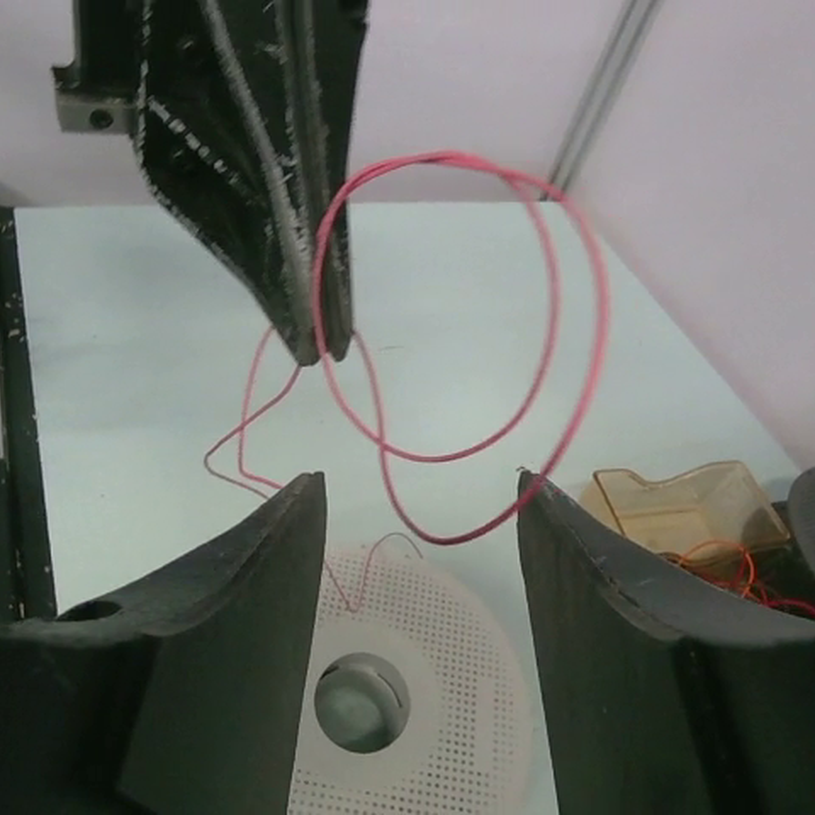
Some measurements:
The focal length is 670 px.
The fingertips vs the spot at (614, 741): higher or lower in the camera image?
higher
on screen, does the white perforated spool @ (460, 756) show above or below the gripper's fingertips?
below
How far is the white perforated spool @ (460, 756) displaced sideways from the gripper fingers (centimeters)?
2.1 cm to the right
